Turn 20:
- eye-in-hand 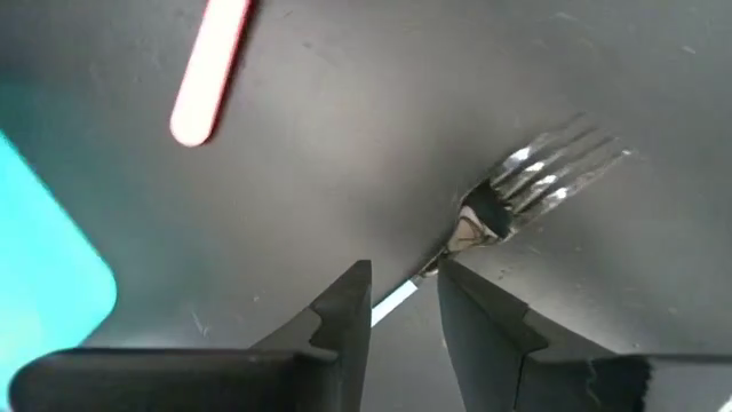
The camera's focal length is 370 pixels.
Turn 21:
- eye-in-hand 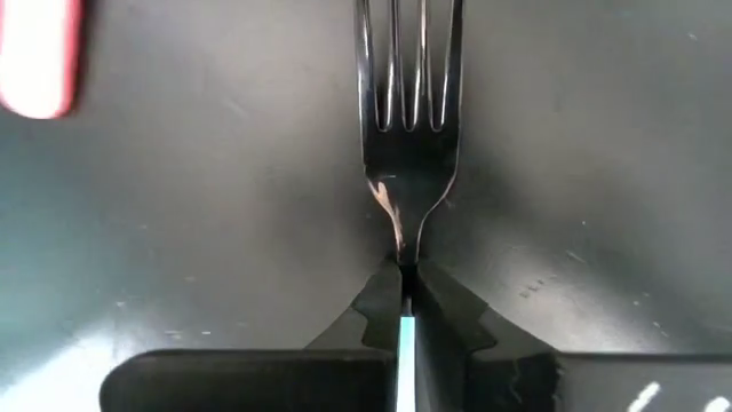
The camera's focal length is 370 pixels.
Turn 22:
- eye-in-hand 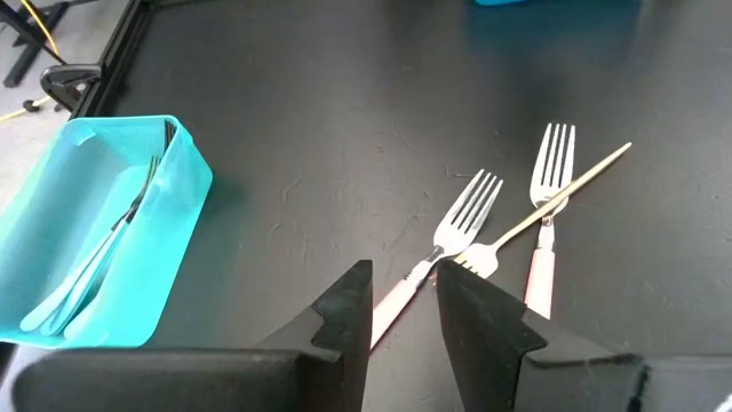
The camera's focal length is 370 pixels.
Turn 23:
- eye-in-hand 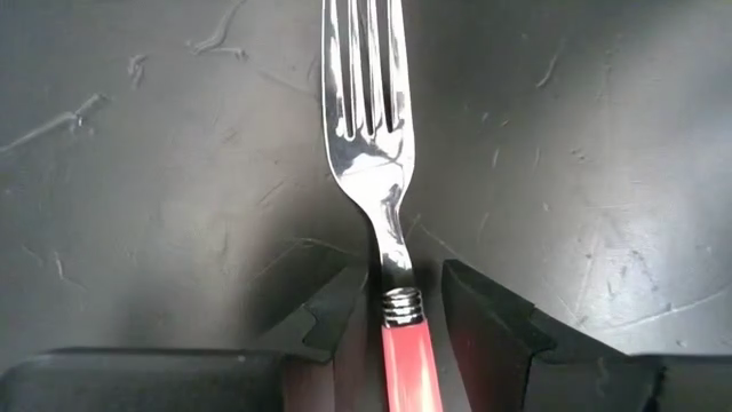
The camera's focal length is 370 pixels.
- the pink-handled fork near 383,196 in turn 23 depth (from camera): 106 millimeters
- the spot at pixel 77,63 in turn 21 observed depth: 115 millimeters
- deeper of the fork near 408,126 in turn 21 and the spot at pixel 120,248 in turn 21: The spot at pixel 120,248 in turn 21
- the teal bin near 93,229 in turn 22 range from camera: 350 millimeters
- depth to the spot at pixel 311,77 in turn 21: 106 millimeters
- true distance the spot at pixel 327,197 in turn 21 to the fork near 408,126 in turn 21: 33 millimeters
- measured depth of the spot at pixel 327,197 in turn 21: 114 millimeters
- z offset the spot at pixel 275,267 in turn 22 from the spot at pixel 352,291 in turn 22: 216 millimeters
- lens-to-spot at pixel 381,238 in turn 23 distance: 104 millimeters
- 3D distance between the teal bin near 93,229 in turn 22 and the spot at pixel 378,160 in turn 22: 279 millimeters
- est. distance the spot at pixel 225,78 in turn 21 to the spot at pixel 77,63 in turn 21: 50 millimeters
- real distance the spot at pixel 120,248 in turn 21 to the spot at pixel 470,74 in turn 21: 130 millimeters
